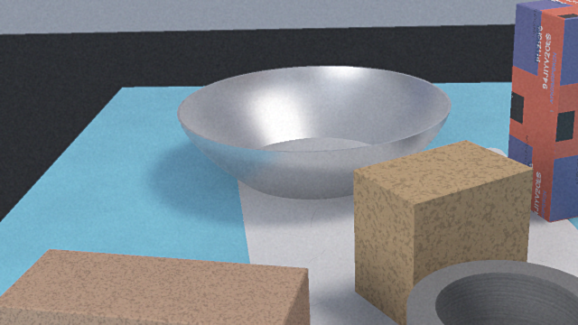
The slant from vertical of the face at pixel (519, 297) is 0°.
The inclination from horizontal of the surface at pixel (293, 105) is 48°.
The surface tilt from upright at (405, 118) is 41°.
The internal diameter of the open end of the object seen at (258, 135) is 225 millimetres.
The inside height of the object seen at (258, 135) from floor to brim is 56 millimetres.
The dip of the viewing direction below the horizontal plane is 22°.
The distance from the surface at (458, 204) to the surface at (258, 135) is 339 millimetres.
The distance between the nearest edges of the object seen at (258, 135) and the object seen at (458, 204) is 80 millimetres.
